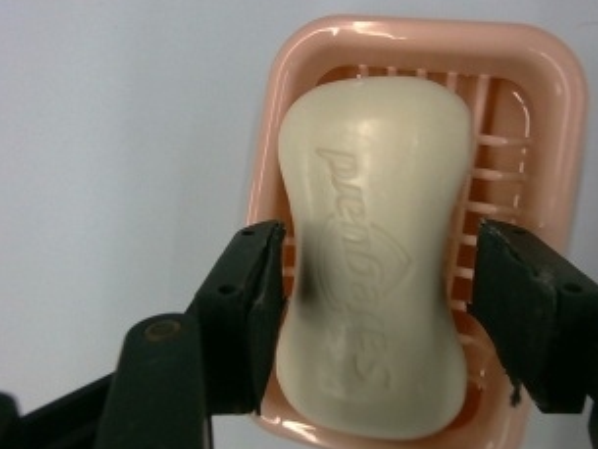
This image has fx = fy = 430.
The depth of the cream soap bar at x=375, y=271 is 3 in.
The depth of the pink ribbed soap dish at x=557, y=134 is 4 in.
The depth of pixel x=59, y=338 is 8 in.
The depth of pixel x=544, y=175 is 4 in.
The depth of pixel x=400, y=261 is 3 in.
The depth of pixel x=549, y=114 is 4 in.
